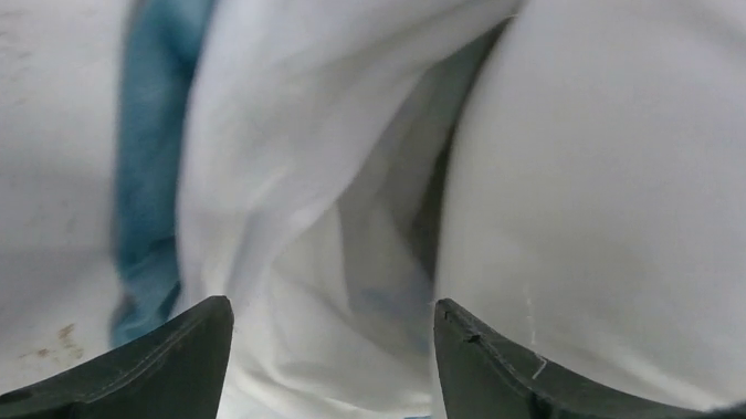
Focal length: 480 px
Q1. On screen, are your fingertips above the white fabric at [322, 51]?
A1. no

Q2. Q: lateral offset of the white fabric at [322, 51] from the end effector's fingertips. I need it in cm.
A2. left: 0.5 centimeters

